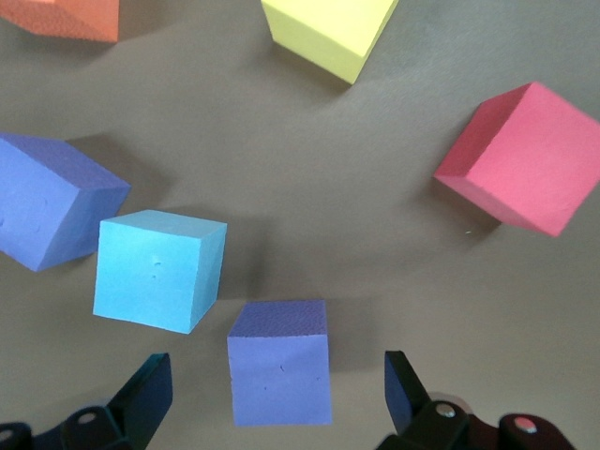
Operator: Would you be wrong to say the light blue block @ (159, 258) is in neither the centre nor the right of the picture?
Robot: no
Operator: If I stand where the camera is, which way do I move my hand to go from the light blue block @ (159, 258) to the purple block @ (277, 347), right or left?
Robot: right
Operator: In pixel coordinates with the origin at the top-left and y increasing downward, which has the smaller y value: the yellow block @ (334, 33) or the purple block @ (277, 347)?
Robot: the yellow block
